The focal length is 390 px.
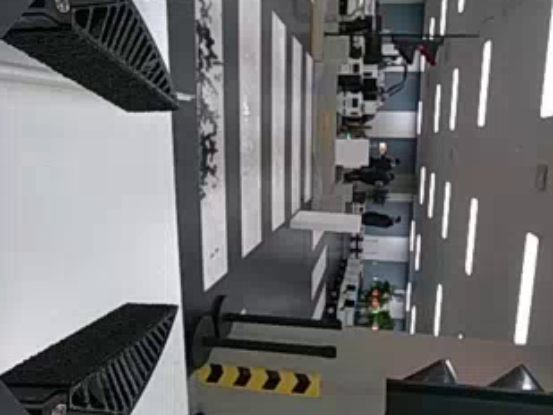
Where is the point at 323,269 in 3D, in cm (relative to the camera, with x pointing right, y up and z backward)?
(103.9, -135.7, -847.4)

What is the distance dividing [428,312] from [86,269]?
392.93 inches

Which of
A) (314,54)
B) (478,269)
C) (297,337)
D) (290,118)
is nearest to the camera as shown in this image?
(297,337)

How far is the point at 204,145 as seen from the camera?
8.339ft

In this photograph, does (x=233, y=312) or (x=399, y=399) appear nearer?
(x=399, y=399)

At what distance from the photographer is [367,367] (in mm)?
2513

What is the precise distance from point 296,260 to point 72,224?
5.20m

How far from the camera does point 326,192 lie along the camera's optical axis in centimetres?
741.2

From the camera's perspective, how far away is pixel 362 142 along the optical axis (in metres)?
8.56

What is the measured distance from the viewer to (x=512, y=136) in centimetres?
439.3

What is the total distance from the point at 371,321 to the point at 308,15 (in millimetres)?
7515

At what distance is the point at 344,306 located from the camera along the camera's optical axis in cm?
948.1

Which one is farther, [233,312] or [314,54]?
[314,54]

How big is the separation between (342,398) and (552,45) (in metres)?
3.61

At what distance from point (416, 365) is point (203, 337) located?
141.6 centimetres

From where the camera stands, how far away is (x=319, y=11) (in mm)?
5990

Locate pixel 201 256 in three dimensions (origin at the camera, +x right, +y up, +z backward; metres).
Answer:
(-0.475, -0.318, -2.559)

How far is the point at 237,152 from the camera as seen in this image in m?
3.08

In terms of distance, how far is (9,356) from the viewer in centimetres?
39.9

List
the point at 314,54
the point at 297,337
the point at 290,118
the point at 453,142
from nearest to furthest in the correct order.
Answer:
the point at 297,337 < the point at 290,118 < the point at 314,54 < the point at 453,142

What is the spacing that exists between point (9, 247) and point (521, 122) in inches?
193.10

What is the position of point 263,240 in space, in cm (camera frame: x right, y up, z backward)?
(-11.4, -33.2, -392.2)

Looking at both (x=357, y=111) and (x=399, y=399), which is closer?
(x=399, y=399)
